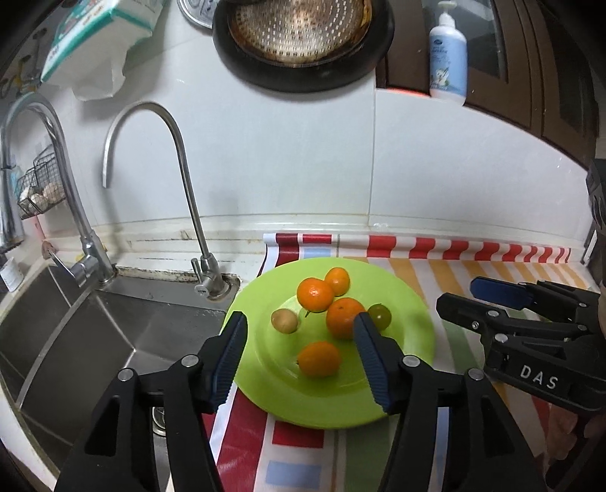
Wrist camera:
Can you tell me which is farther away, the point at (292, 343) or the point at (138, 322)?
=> point at (138, 322)
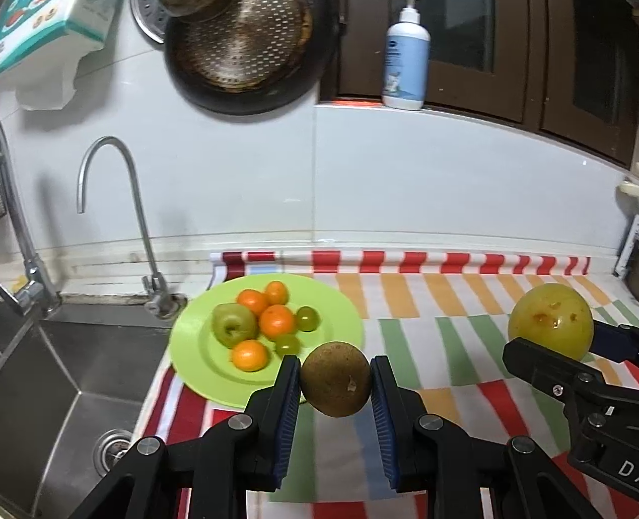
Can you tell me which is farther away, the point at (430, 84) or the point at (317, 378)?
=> point at (430, 84)
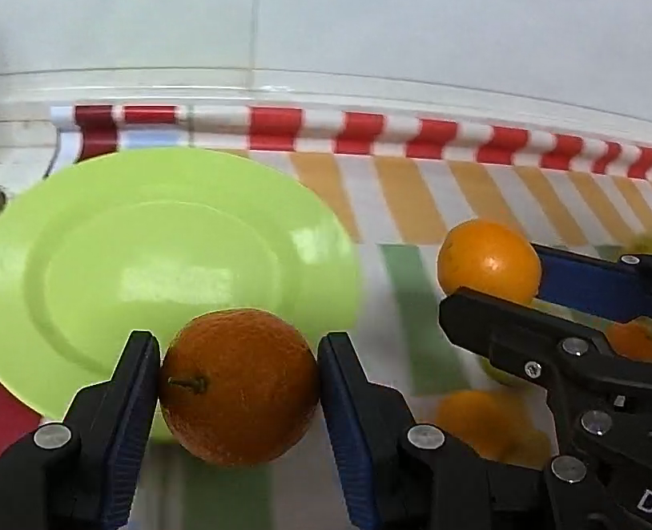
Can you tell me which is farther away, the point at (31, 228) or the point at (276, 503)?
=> point at (31, 228)
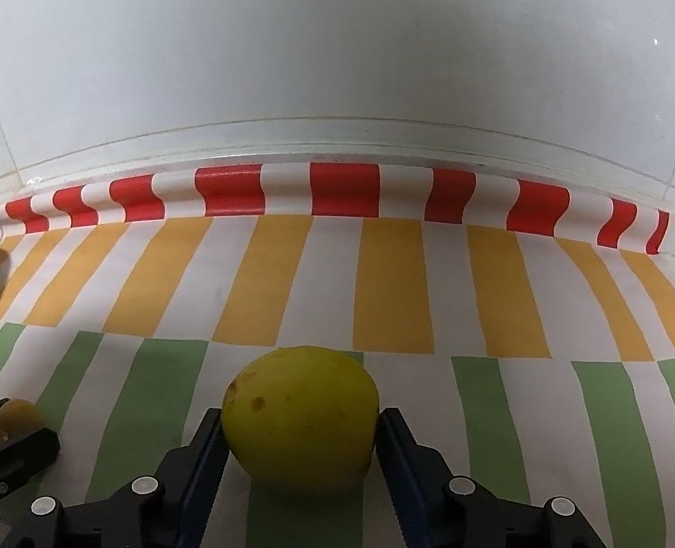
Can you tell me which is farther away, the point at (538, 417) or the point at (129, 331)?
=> point at (129, 331)
